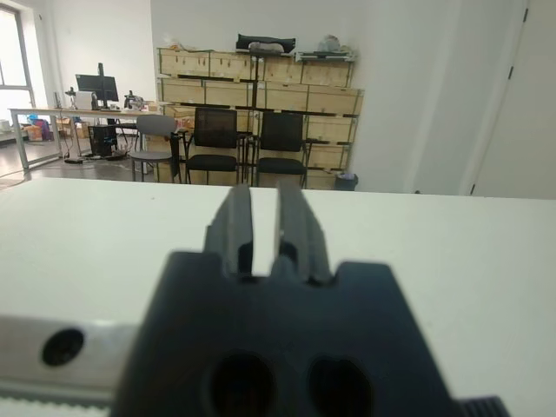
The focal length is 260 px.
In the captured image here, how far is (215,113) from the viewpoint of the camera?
2368 mm

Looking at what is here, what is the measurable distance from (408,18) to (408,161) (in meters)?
1.281

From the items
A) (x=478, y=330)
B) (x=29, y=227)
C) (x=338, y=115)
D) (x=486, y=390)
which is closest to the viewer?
(x=486, y=390)

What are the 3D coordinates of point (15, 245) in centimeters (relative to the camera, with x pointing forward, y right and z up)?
(34.7, -34.2, -4.9)

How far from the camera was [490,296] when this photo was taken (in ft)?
0.988

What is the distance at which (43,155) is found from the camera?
3.097 metres

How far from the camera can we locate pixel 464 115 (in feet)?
7.306

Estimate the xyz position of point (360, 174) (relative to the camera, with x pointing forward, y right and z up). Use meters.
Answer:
(2.767, 1.061, 0.385)

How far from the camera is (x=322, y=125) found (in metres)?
2.691

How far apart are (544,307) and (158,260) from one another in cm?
47.3

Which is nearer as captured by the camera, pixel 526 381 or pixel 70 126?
pixel 526 381

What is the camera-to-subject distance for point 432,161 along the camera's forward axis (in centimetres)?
241.9

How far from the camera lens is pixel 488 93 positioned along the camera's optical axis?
2116mm

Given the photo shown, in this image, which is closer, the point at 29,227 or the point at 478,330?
the point at 478,330

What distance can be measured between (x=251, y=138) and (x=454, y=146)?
6.144 feet

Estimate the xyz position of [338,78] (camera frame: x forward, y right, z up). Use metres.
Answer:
(2.670, 0.788, 1.368)

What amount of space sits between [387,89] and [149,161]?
2.303 meters

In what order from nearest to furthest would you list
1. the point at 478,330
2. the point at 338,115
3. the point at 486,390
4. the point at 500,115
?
the point at 486,390 → the point at 478,330 → the point at 500,115 → the point at 338,115

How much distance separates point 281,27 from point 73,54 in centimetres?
273.6

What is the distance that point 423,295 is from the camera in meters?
0.297

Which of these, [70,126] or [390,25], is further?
[70,126]

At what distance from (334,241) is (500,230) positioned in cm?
35.4

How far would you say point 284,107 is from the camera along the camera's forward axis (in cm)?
268.1
